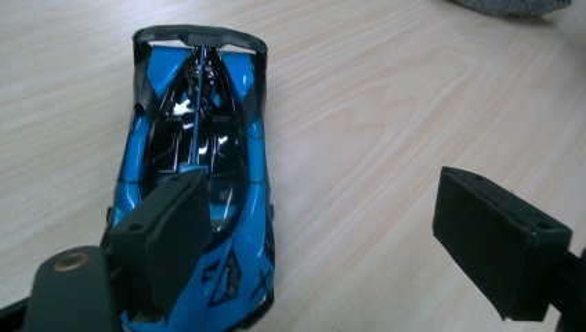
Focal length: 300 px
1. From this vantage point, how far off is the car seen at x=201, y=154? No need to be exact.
13 cm
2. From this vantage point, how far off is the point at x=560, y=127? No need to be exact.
24 cm
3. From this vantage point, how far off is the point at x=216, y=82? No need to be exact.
15 cm
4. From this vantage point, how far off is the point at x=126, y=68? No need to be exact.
18 cm
